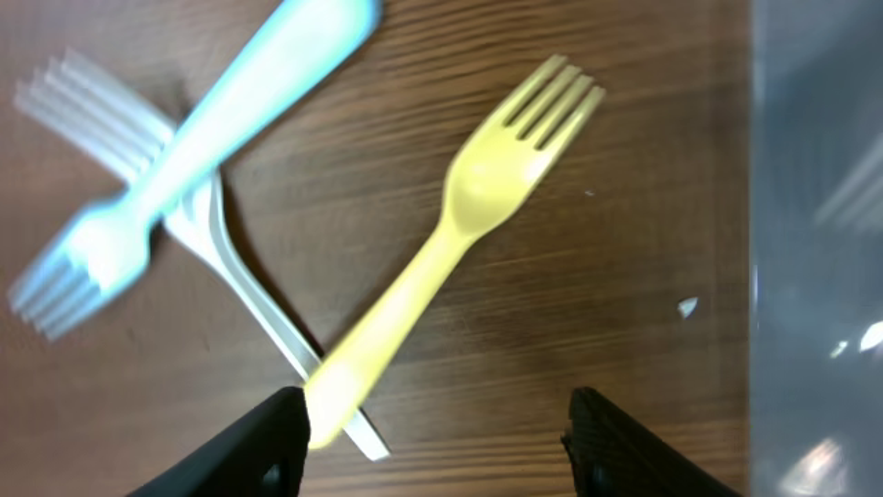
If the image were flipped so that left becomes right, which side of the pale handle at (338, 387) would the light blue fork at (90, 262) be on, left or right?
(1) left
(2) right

2

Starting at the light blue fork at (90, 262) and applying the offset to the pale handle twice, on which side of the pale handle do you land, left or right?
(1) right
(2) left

1

